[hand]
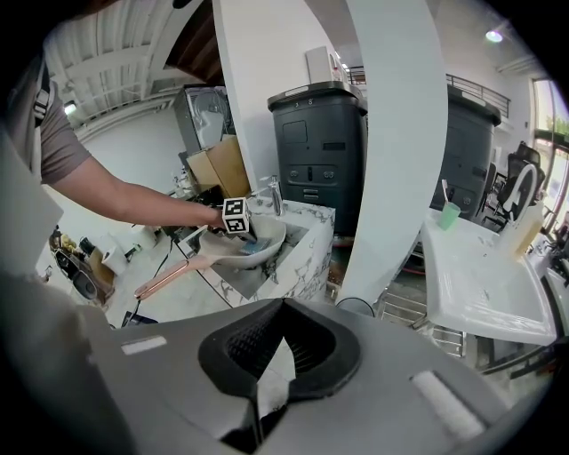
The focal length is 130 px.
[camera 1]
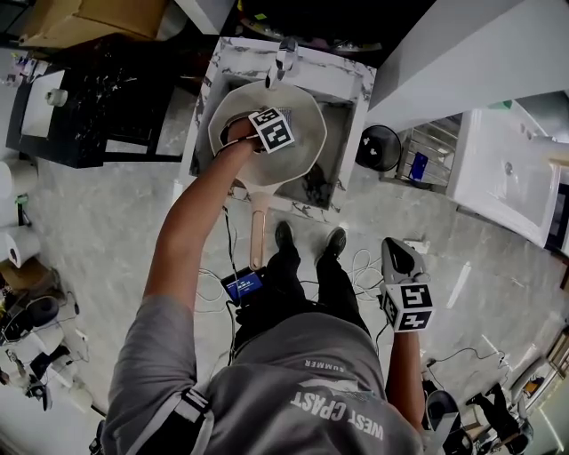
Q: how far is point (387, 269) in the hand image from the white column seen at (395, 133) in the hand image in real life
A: From the white column seen at (395, 133) in the hand image to point (387, 269) in the hand image it is 0.492 m.
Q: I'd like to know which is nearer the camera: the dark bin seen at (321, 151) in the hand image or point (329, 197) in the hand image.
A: Weighing the dark bin seen at (321, 151) in the hand image against point (329, 197) in the hand image for camera distance, the nearer is the dark bin seen at (321, 151) in the hand image.
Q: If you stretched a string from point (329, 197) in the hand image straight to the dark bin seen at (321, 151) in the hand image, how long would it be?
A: In the real scene, point (329, 197) in the hand image and the dark bin seen at (321, 151) in the hand image are separated by 0.281 m, point to point.
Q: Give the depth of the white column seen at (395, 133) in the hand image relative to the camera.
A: From the look of it, the white column seen at (395, 133) in the hand image is 0.239 m from the camera.
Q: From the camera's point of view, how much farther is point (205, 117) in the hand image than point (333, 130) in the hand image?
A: Depth-wise, point (205, 117) in the hand image exceeds point (333, 130) in the hand image by 0.580 m.
